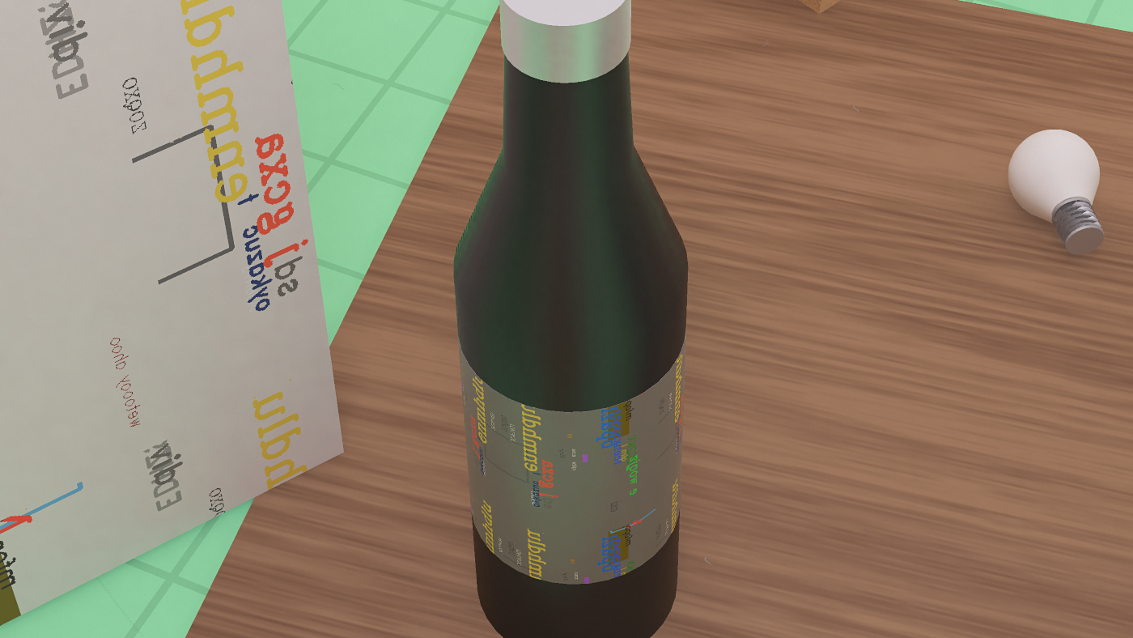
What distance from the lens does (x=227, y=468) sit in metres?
0.70

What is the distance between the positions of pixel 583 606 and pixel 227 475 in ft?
0.40

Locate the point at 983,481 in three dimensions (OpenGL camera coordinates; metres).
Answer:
(0.129, -0.050, -0.722)

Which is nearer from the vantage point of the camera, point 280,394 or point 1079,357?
point 280,394

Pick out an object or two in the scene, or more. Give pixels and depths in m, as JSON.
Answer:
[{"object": "bottle", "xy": [572, 342], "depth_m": 0.576}]

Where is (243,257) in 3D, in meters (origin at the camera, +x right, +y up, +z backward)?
(-0.090, 0.017, -0.649)

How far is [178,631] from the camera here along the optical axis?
69.2 cm

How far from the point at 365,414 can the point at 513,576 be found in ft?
0.35

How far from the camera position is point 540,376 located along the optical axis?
585 mm

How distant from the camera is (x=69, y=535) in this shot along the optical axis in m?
0.68

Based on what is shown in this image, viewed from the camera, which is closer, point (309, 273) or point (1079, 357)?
point (309, 273)

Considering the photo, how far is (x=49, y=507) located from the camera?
669mm

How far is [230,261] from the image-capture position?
0.65 metres

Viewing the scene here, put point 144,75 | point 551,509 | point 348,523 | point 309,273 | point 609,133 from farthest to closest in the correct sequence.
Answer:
point 348,523 → point 309,273 → point 551,509 → point 144,75 → point 609,133

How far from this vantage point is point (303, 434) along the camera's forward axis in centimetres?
71.5

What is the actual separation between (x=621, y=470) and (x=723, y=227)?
0.20 m

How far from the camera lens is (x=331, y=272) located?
78.8 centimetres

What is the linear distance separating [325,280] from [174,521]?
11.5 centimetres
